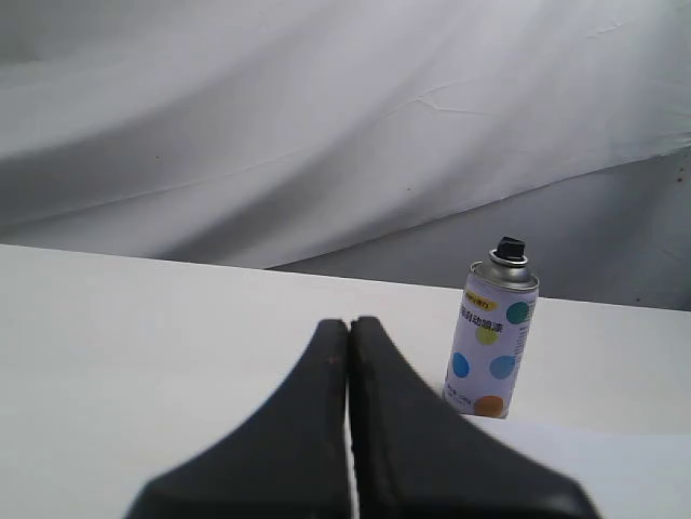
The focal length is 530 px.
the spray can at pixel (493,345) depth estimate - 0.44 metres
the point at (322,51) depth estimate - 0.86 metres
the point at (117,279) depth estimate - 0.64 metres
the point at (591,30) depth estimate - 0.90 metres
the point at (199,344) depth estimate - 0.53 metres
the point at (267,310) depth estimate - 0.61 metres
